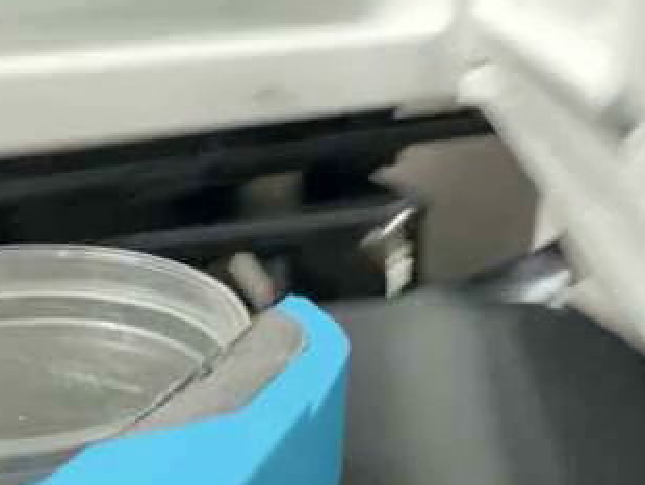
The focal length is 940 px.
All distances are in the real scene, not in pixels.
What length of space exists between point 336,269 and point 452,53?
0.116 meters

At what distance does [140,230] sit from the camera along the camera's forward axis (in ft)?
1.372

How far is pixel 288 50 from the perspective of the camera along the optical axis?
1.342 feet

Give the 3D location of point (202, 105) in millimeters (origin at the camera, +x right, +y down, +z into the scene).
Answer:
(-52, -59, 401)

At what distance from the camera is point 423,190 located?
470 millimetres

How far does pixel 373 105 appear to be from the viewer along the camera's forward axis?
433 millimetres

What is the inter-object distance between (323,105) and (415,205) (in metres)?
0.065

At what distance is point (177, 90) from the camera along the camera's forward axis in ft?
1.297

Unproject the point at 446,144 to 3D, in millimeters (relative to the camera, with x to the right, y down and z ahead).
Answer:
(62, -49, 476)

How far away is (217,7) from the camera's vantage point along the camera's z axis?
0.696 m

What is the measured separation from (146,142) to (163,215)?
3.5 cm

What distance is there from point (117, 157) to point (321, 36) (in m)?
0.105

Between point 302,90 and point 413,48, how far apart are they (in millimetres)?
59

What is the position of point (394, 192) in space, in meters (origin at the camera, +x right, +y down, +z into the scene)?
(0.034, -0.024, 0.450)

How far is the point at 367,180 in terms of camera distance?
0.456 meters

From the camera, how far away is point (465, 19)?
1.463 ft

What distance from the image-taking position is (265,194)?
1.458ft
